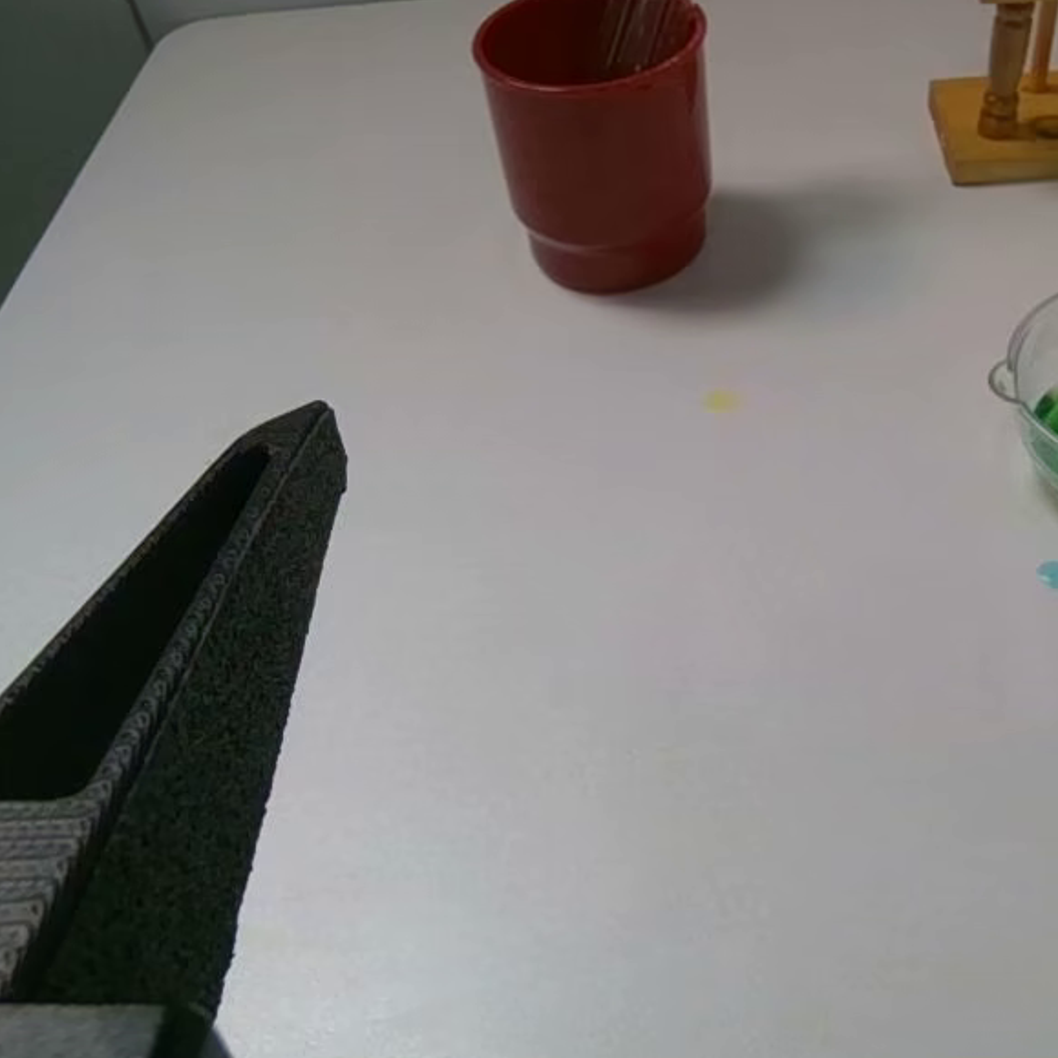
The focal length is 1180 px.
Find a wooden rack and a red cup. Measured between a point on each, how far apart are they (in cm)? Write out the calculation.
Wooden rack: at (1035, 123), depth: about 49.1 cm
Red cup: at (596, 136), depth: about 39.7 cm
Gap across the image: about 17.8 cm
Depth gap = 49.1 - 39.7 = 9.4 cm
Distance = sqrt(gap across the image^2 + depth gap^2) = sqrt(17.8^2 + 9.4^2) = 20.1 cm
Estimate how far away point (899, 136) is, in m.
0.511
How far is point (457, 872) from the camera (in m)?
0.299
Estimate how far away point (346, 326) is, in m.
0.447
